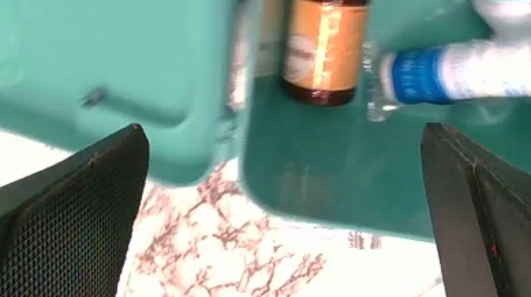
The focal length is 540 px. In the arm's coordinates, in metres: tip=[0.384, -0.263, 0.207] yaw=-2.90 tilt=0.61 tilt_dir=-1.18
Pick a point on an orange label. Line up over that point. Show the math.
Orange label: pixel (325, 36)
Spot straight below the gripper: (322, 32)
Offset right in the picture ~ 0.001 m
Offset up in the picture ~ -0.002 m
Picture right, in the arm's axes = (cos(yaw), sin(yaw)) = (cos(-2.90), sin(-2.90)) = (-0.971, -0.239)
Picture up, in the arm's axes = (-sin(yaw), cos(yaw)) = (0.239, -0.971)
Move = offset right * picture right + offset up * picture up = 0.001 * (-0.971, -0.239) + (-0.002) * (0.239, -0.971) = (-0.001, 0.002) m
Goal = tip + move = (0.384, -0.263) + (-0.001, 0.002) = (0.383, -0.261) m
Length of the move = sqrt((-0.001)**2 + 0.002**2) = 0.002 m
Lined up before the move (within 0.02 m)? 0.002 < 0.02, so yes
